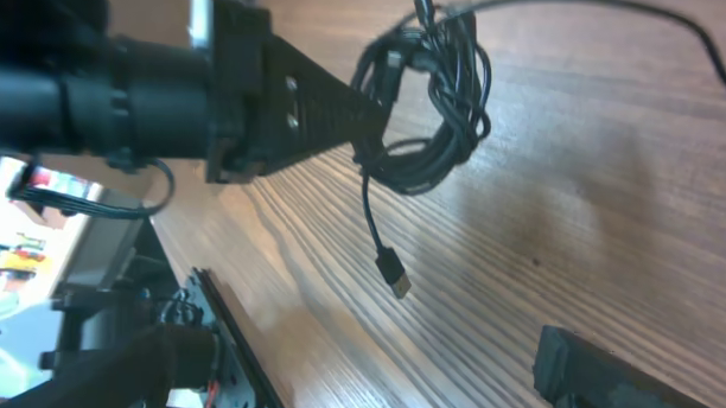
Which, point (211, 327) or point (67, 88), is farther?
point (211, 327)

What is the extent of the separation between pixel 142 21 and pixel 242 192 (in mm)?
435

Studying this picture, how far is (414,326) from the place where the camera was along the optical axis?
0.284 m

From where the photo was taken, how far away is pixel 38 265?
190.4 centimetres

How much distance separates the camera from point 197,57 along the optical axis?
17.7 cm

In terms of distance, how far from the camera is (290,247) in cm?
41.6

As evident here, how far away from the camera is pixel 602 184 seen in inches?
8.97

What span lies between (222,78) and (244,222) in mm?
352

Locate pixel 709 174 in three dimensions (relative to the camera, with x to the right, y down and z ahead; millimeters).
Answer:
(177, -15, 195)

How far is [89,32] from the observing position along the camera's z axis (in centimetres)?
16.3

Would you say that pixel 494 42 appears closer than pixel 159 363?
No

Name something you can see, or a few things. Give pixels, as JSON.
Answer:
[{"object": "small flat plug", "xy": [395, 280]}]

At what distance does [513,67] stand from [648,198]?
139 millimetres

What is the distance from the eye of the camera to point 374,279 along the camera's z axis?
12.74 inches

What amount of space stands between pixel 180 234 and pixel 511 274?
54.9 centimetres

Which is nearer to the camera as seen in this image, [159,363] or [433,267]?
[159,363]

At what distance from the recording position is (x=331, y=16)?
0.504 m

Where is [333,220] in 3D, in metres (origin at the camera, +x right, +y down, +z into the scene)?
(-0.029, 0.016, 0.382)
